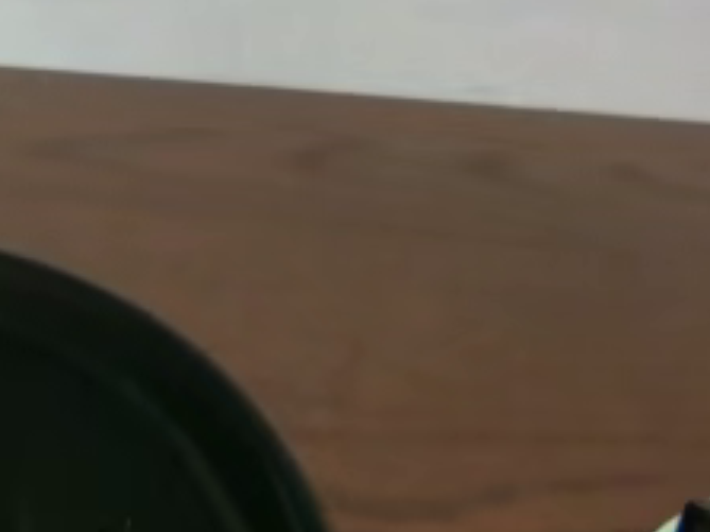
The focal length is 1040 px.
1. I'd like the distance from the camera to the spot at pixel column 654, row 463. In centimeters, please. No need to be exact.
Around 39 centimeters
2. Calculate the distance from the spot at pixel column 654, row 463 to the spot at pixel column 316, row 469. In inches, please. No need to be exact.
Around 5 inches
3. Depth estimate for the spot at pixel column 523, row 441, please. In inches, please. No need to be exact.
Around 15 inches
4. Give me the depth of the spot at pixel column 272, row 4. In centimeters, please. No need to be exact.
Around 59 centimeters
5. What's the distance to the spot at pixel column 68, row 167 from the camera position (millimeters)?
Around 508 millimeters
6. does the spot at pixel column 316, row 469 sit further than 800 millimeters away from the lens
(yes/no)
No
